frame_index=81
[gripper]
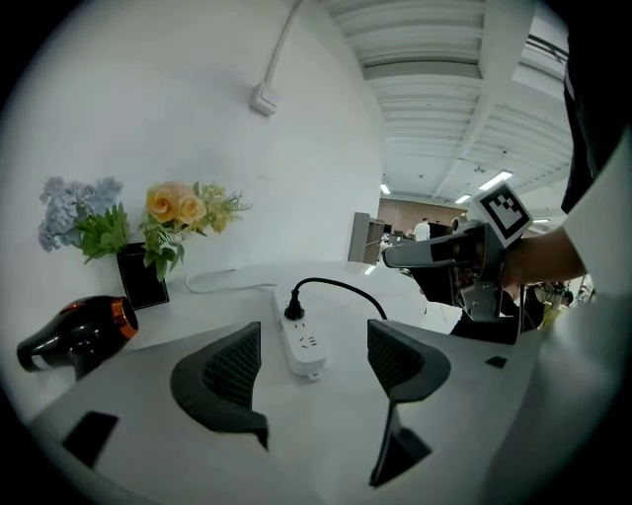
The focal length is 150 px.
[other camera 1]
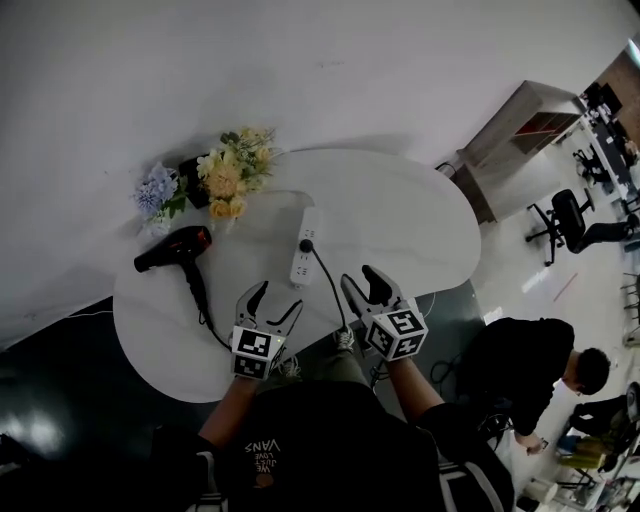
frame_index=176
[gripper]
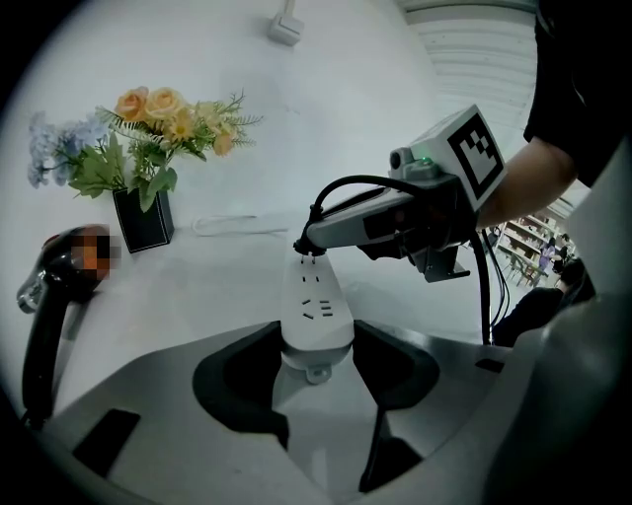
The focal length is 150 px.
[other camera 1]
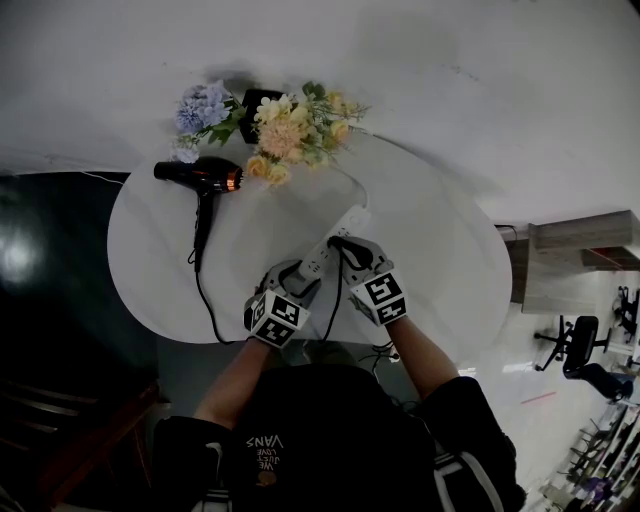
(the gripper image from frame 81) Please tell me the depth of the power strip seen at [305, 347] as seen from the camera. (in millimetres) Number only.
186

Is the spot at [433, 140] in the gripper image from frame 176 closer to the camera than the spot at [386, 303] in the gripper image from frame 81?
yep

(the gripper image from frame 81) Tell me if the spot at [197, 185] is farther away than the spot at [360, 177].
nope

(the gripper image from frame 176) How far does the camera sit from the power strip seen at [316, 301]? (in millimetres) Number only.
106

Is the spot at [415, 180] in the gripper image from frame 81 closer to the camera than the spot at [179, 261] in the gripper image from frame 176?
nope

